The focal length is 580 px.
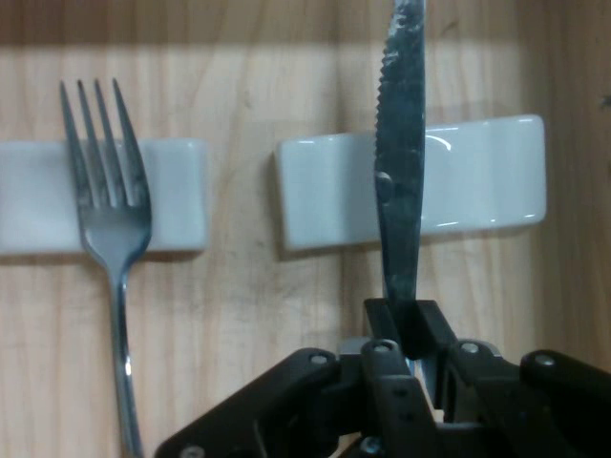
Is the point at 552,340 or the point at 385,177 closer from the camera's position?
the point at 385,177

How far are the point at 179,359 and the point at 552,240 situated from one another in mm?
160

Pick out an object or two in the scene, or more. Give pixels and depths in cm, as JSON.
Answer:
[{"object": "fork", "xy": [108, 204], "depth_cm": 21.3}, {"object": "table knife", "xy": [400, 162], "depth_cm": 17.8}]

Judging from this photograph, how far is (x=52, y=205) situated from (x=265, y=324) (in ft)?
0.30

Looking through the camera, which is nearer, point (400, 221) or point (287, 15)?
point (400, 221)

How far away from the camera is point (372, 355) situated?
0.14m

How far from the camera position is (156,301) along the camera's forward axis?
0.759 feet

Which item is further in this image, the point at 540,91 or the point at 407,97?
the point at 540,91

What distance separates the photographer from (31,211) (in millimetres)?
214

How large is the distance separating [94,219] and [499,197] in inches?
6.03

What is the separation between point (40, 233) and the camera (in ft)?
0.71

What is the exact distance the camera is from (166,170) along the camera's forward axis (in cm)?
21.8

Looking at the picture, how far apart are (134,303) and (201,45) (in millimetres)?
108

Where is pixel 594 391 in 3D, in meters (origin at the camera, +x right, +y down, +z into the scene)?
(0.059, 0.034, 0.119)

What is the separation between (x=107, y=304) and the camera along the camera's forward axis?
22.9cm

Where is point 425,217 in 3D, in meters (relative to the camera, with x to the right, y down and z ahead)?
(0.046, -0.004, 0.222)

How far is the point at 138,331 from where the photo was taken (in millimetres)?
231

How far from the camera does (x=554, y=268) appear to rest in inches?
9.49
